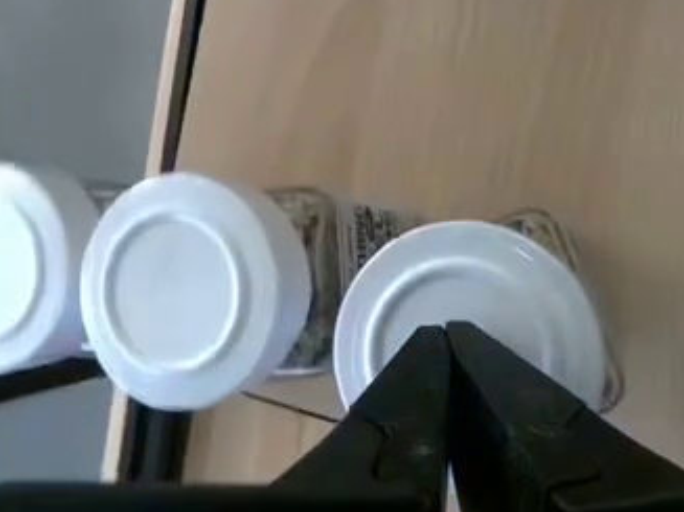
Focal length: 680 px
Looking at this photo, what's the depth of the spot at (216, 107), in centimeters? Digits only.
24.5
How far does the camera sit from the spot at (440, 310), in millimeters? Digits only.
111
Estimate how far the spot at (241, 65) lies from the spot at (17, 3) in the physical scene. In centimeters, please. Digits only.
141.4
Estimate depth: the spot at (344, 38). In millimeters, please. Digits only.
226
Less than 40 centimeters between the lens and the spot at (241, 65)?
Yes.
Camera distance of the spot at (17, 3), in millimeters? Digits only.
1421
